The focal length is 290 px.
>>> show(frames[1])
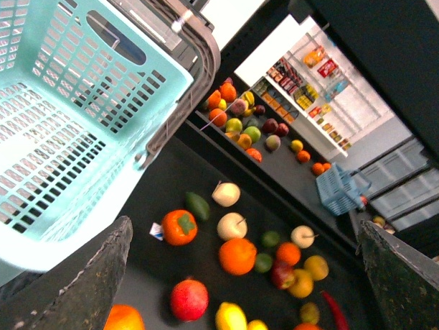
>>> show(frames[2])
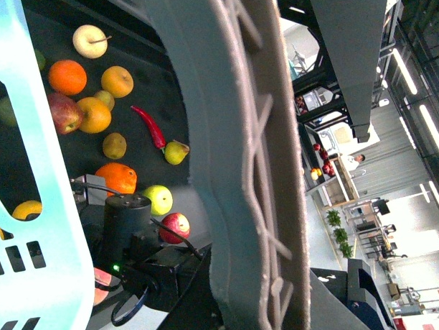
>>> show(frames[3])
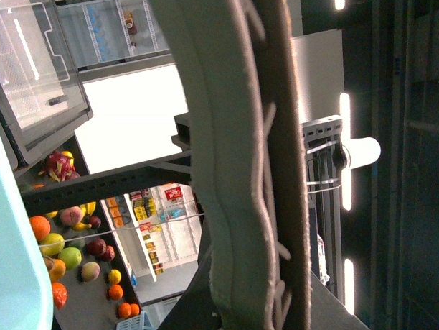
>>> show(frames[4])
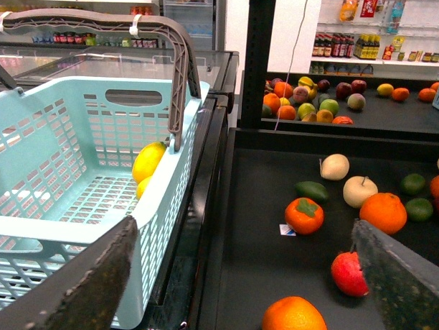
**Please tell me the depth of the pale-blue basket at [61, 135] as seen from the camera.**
494 millimeters from the camera.

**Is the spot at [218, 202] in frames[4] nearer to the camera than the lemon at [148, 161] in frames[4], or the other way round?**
The lemon at [148, 161] in frames[4] is the nearer one.

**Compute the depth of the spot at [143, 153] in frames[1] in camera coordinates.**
Maybe 263 millimeters.

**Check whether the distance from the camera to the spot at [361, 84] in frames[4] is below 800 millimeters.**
nope

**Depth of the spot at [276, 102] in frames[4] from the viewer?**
1264 millimeters or so.

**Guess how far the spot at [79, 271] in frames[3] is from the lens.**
It's 1224 millimeters away.

